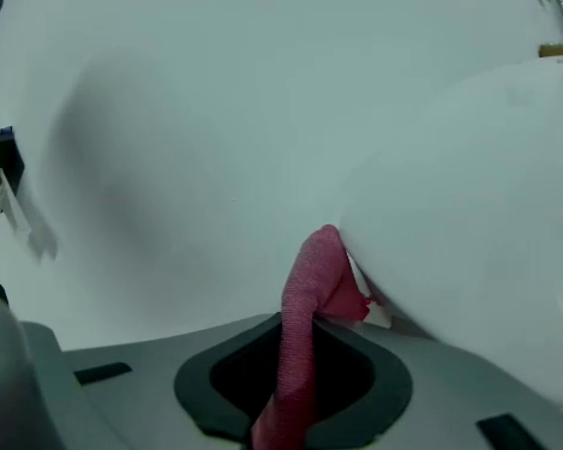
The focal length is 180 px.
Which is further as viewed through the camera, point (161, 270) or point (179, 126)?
point (161, 270)

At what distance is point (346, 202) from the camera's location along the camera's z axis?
0.29 metres

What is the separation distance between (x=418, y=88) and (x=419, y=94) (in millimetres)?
11

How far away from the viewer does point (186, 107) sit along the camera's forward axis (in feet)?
0.69

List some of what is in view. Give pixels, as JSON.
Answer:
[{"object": "white glazed ceramic toilet", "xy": [511, 238]}, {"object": "dark pink woven cloth", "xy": [312, 275]}]

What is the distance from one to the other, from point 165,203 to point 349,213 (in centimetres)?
30.1

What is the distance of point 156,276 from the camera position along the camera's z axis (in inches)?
11.93

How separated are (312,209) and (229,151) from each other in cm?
15.3

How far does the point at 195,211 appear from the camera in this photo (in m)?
0.27

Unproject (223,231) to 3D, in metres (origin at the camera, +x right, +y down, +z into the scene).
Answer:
(-0.092, 0.010, 0.287)

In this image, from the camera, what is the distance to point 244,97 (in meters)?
0.22

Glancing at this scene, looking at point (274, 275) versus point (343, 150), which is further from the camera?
point (274, 275)

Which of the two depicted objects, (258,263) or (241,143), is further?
(258,263)

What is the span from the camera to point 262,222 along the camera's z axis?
0.29m

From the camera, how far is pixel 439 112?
243 mm

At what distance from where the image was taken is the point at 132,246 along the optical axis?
0.28m

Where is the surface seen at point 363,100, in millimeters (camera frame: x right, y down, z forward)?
(123, -193, 230)

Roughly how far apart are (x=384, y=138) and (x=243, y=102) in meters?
0.23
